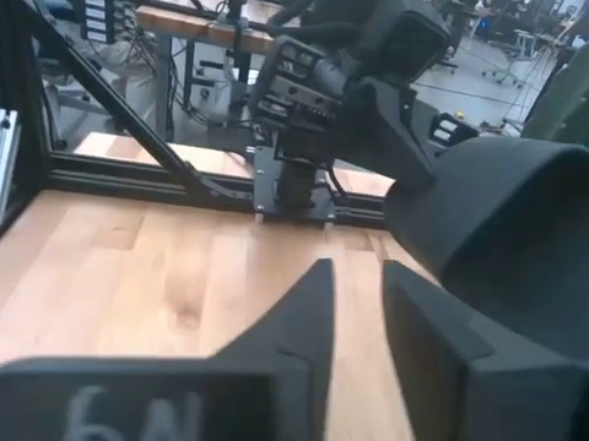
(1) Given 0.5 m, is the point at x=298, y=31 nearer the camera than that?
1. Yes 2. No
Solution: 1
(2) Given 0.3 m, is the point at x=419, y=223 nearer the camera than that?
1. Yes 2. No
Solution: 1
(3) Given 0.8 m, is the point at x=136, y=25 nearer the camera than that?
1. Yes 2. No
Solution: 2
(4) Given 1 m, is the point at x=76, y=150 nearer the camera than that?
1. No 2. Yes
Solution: 2
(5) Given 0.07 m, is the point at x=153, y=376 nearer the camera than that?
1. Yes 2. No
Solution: 1
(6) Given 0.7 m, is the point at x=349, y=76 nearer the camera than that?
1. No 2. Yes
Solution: 2
